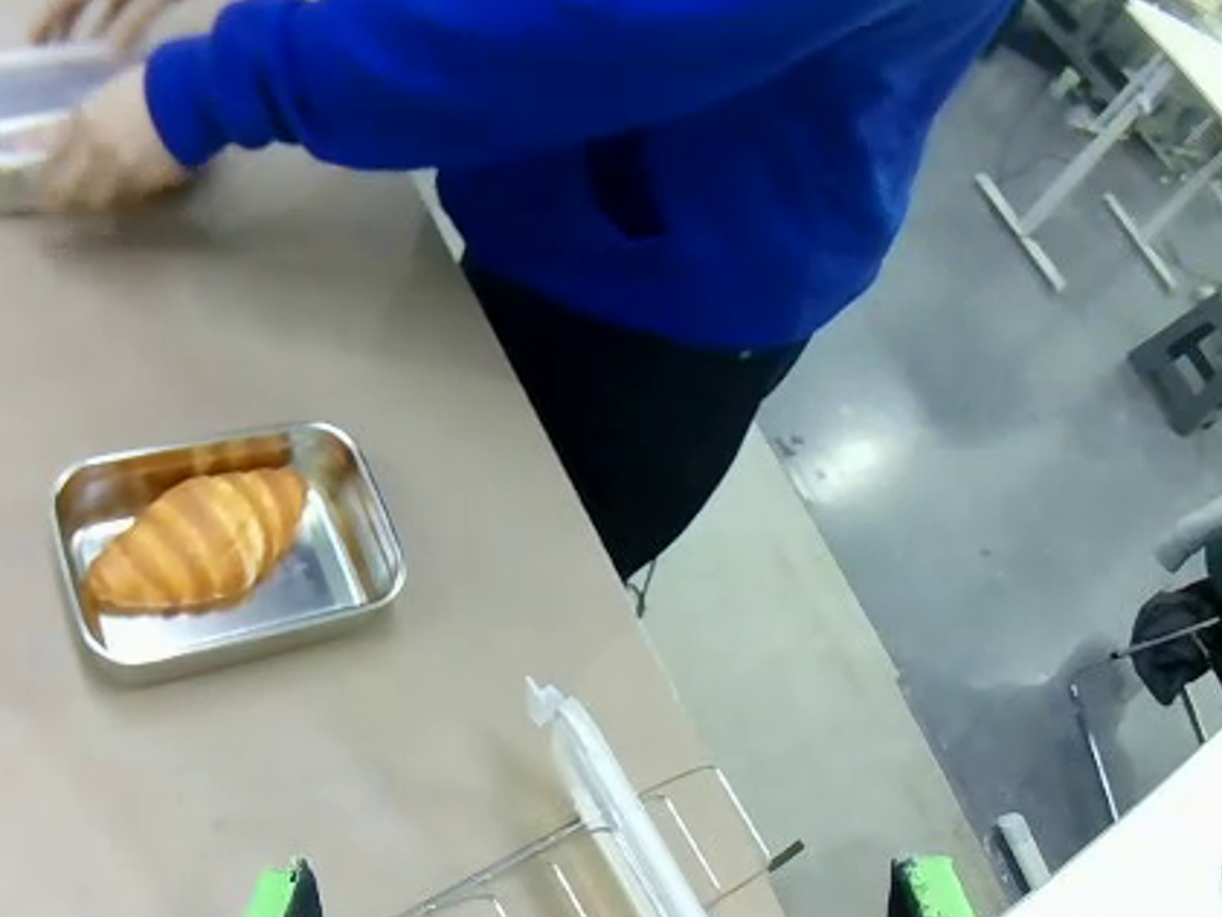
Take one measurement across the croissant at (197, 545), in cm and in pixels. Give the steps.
True size: about 7.3 cm
Edges: (191, 479), (204, 606)
Size in the image = sqrt((204 - 191)^2 + (606 - 479)^2) = 128 px
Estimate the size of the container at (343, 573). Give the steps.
True size: about 19.4 cm
Edges: (64, 585), (385, 505)
Size in the image = sqrt((385 - 64)^2 + (585 - 505)^2) = 331 px
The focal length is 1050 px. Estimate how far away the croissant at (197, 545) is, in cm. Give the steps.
Depth = focal length * true size / size in the image = 1050 * 7.3 / 128 = 59.9 cm
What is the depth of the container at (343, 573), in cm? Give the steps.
Depth = focal length * true size / size in the image = 1050 * 19.4 / 331 = 61.5 cm
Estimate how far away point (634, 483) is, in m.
0.900
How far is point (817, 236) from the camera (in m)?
0.666
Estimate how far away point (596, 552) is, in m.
0.715
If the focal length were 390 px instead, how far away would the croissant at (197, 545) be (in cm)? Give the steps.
Depth = focal length * true size / size in the image = 390 * 7.3 / 128 = 22.2 cm
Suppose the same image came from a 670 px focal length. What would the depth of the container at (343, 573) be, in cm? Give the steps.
Depth = focal length * true size / size in the image = 670 * 19.4 / 331 = 39.3 cm
